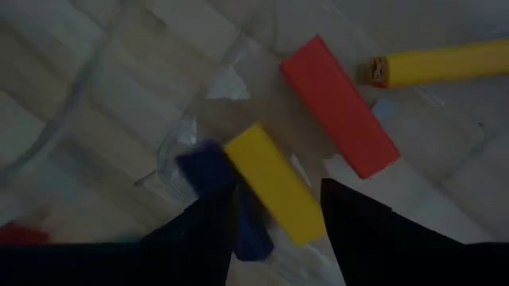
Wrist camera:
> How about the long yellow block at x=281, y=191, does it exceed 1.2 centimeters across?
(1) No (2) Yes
(2) Yes
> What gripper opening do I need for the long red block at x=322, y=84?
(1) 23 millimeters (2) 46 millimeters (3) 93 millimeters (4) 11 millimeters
(1) 23 millimeters
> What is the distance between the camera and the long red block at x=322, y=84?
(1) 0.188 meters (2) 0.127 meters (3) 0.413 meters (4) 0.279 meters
(2) 0.127 meters
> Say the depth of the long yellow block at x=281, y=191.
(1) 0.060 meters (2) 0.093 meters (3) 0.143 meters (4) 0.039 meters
(3) 0.143 meters
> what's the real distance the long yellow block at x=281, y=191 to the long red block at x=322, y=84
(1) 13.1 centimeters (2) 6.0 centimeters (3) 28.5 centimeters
(2) 6.0 centimeters
